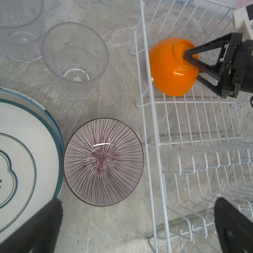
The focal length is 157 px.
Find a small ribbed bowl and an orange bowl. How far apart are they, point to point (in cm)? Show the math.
Small ribbed bowl: pixel (103, 162), depth ≈ 26.7 cm
Orange bowl: pixel (170, 70), depth ≈ 28.4 cm
Difference across the image ≈ 19.1 cm
Depth difference = 28.4 − 26.7 = 1.7 cm
Distance = √(difference across the image² + depth difference²) = √(19.1² + 1.7²) = 19.2 cm
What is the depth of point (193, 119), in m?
0.366
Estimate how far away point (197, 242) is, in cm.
30.5
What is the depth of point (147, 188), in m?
0.295
